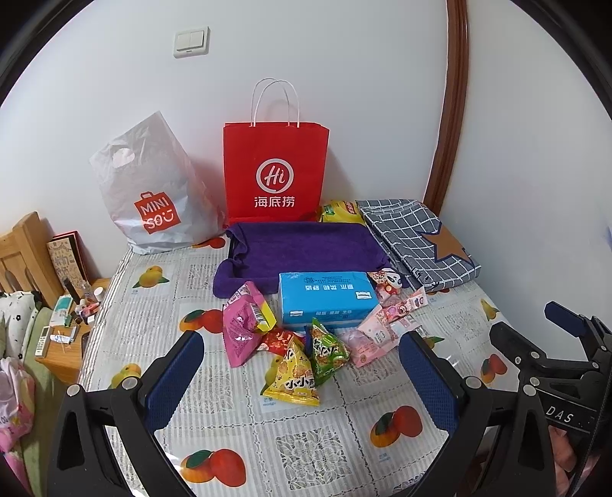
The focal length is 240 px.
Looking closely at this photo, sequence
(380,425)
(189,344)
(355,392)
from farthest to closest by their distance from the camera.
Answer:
1. (355,392)
2. (380,425)
3. (189,344)

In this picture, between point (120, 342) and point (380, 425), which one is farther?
point (120, 342)

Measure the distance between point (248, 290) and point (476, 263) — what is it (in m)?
0.582

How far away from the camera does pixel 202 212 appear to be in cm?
49.0

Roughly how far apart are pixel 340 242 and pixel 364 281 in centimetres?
20.1

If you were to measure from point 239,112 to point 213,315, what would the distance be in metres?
0.484

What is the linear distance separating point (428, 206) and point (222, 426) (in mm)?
893

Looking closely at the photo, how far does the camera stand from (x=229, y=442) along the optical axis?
0.219 metres

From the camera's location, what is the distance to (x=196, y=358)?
97 mm

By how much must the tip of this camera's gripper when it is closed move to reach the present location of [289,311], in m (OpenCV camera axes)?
(-0.017, 0.032, 0.204)

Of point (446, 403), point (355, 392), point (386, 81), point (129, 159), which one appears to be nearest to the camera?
point (446, 403)

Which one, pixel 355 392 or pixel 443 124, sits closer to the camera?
pixel 355 392

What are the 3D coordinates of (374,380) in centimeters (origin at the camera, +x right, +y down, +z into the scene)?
(10.6, 16.8, 30.3)

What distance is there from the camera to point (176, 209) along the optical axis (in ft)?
1.457

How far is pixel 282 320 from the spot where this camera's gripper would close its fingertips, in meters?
0.221

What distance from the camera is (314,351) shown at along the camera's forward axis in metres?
0.304

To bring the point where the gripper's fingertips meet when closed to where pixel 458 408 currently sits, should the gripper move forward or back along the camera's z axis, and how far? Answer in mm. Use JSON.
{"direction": "back", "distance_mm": 76}

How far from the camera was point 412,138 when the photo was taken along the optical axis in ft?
2.056

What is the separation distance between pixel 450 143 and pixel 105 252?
1239 mm

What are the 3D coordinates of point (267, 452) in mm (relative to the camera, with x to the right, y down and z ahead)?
(-42, 226, 215)

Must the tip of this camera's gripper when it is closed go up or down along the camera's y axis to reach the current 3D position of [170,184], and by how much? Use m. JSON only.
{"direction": "up", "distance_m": 0.197}

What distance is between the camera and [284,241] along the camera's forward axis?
56.5 cm

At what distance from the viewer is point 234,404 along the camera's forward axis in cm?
25.9

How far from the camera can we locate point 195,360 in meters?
0.095

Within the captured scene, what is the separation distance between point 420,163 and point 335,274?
1.951 feet

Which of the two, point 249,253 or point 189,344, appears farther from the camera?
point 249,253

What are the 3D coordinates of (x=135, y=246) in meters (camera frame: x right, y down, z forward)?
(-0.412, -0.047, 0.478)
